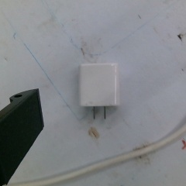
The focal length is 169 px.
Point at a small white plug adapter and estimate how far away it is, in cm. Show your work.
Location: (98, 84)
Endpoints: (99, 63), (99, 105)
Size in pixels = 105 − 63 = 42 px
Actual size ≈ 4.8 cm
Depth = focal length × actual size / size in pixels = 169 × 4.8 / 42 = 19.3 cm
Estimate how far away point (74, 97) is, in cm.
21.6
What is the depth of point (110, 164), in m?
0.208
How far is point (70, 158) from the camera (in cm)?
21.2
